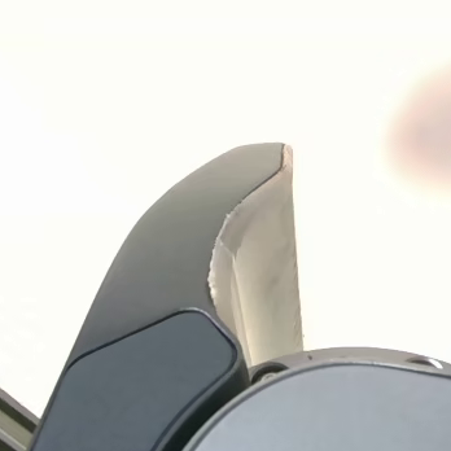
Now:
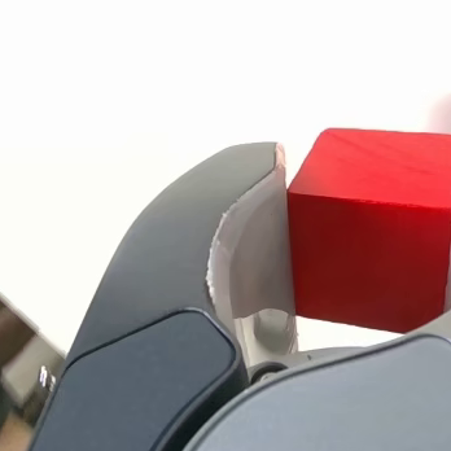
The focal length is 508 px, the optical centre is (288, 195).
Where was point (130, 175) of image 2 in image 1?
[101, 230]
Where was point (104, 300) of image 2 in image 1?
on the gripper
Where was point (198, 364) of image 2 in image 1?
on the gripper
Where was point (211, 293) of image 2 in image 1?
on the gripper
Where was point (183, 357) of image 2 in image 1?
on the gripper
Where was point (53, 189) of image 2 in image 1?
[5, 233]
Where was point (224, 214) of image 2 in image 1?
moved
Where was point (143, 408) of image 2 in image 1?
on the gripper
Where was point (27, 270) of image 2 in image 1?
out of view
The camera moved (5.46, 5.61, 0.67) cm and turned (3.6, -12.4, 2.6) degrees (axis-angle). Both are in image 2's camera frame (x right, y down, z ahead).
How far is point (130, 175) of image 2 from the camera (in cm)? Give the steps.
In image 1: (101, 230)
Lens distortion: small
Without the rotation = (101, 230) rotated by (-3.6, 12.4, -2.6) degrees = (220, 265)
Disparity in x = 220 - 130 = 90 px
Pixels from centre = 220 - 288 = -68 px
Depth = (focal length * move right - pixels from centre * move ahead) / disparity = (508 * 5.46 - (-68) * 0.67) / 90 = (2773.68 - (-45.56)) / 90 = 2819.24 / 90 = 31.3 cm
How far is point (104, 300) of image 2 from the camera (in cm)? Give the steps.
In image 1: it moves with the camera, so can't triangulate
Estimated depth ≈ 7.8 cm
